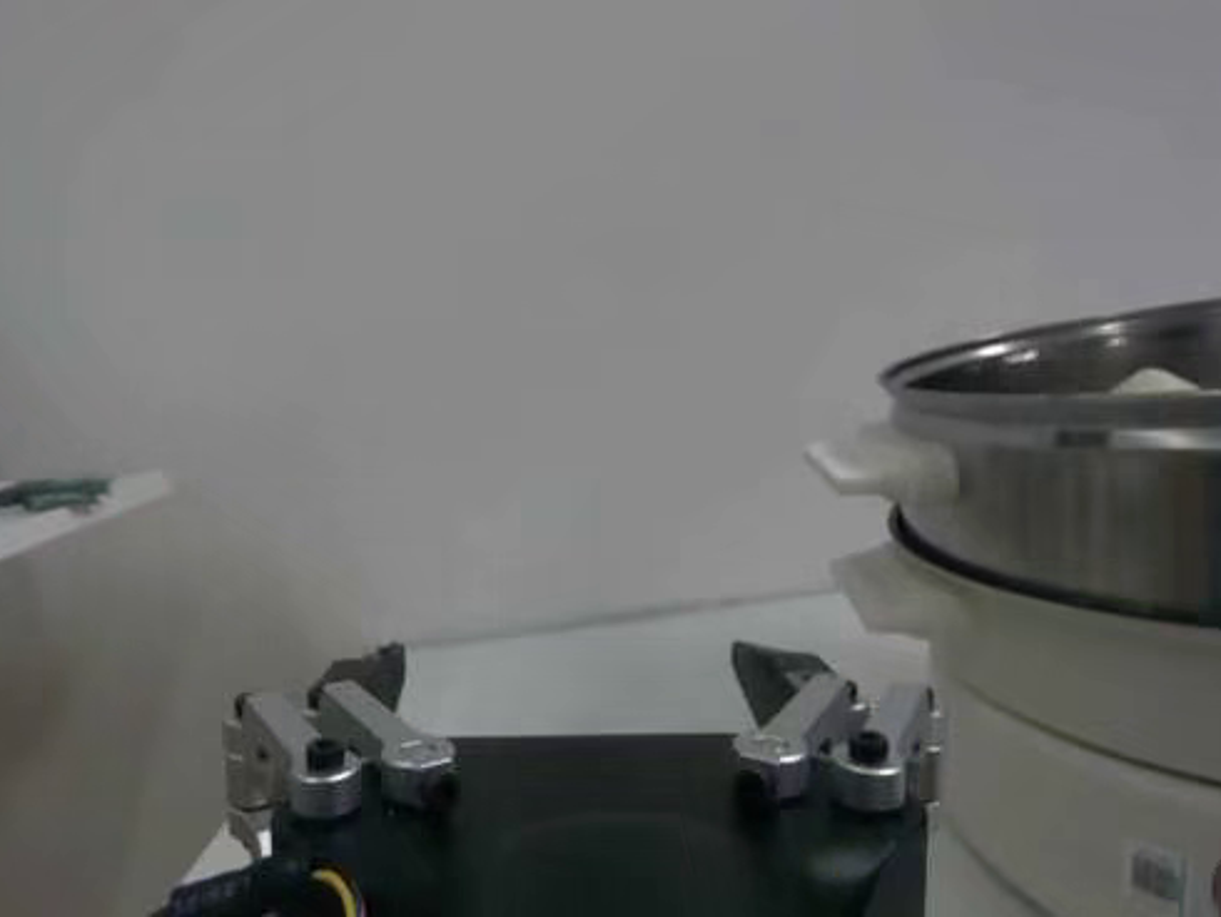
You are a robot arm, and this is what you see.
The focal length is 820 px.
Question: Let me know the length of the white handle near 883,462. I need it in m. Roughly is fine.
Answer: 0.07

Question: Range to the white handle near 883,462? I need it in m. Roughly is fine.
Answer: 0.33

